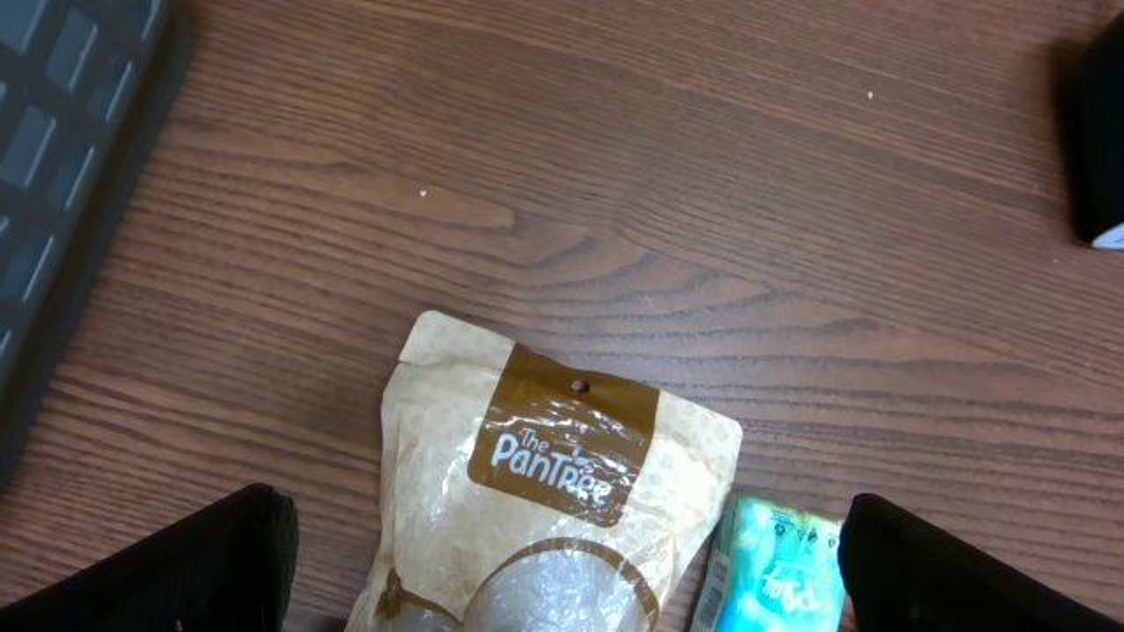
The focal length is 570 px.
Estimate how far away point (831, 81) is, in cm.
30.2
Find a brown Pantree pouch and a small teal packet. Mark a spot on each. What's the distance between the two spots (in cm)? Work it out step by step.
Brown Pantree pouch: at (559, 467), depth ≈ 23.0 cm
Small teal packet: at (775, 590), depth ≈ 23.0 cm
Difference in the image plane ≈ 10.1 cm
Depth difference = 23.0 − 23.0 = 0.0 cm
Total distance = √(difference in the image plane² + depth difference²) = √(10.1² + 0.0²) = 10.1 cm
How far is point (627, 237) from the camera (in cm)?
27.6
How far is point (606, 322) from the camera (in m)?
0.268
